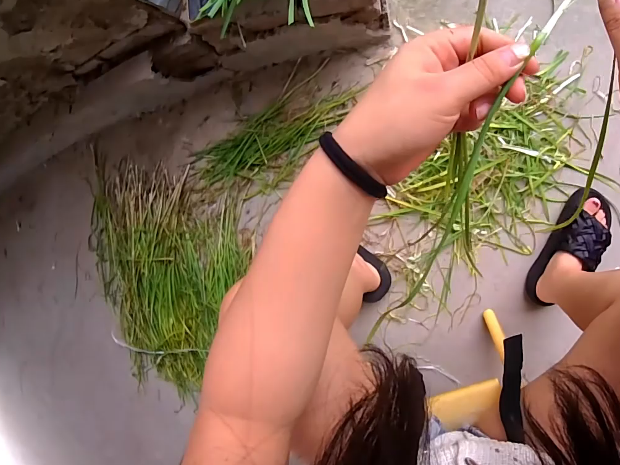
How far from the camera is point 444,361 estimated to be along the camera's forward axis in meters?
0.73

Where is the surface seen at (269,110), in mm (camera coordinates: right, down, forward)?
(-95, -251, 760)

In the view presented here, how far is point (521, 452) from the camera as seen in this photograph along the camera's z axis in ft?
0.90

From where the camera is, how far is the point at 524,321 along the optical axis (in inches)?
26.30

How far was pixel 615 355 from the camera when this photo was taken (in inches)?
8.93

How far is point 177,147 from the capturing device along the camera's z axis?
873mm

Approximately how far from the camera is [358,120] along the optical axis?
196mm

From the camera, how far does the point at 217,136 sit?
2.712 ft

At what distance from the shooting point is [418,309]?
2.424 ft

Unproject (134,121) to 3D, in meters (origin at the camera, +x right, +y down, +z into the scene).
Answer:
(-0.484, -0.289, 0.902)

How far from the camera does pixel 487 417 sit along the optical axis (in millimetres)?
455
